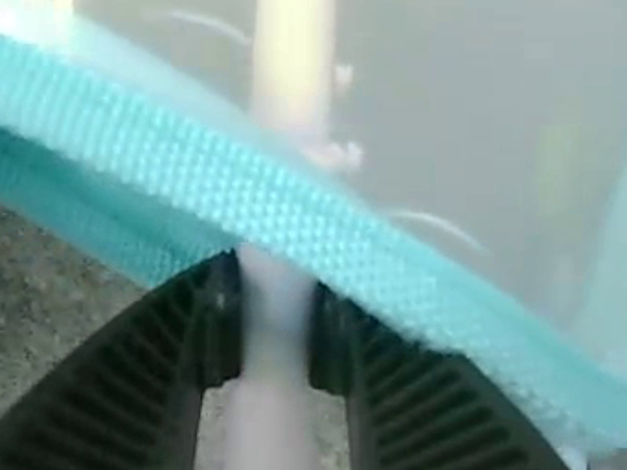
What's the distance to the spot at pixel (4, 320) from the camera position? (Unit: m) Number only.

0.232

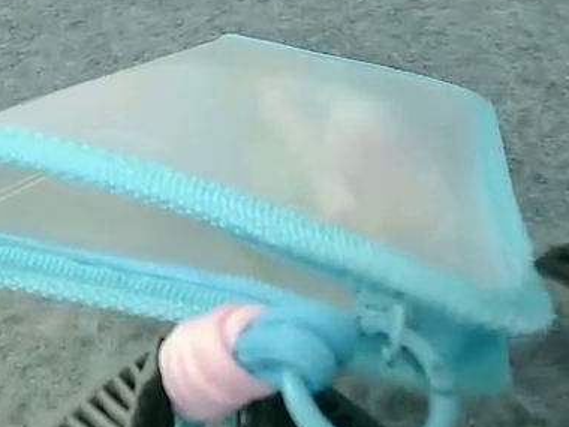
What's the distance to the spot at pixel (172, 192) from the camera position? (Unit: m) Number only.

0.119

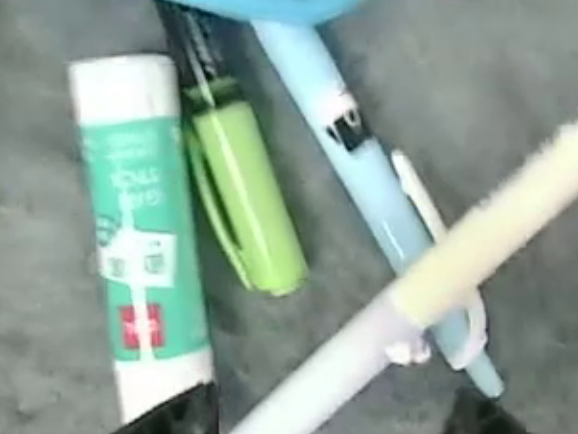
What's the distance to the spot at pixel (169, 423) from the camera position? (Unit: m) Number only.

0.127

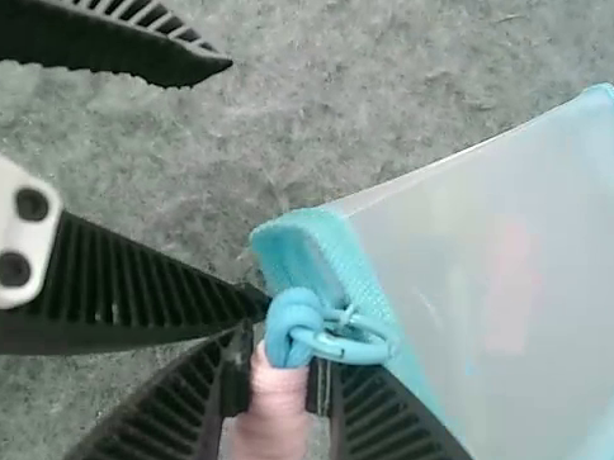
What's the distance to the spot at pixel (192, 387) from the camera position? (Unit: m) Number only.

0.114

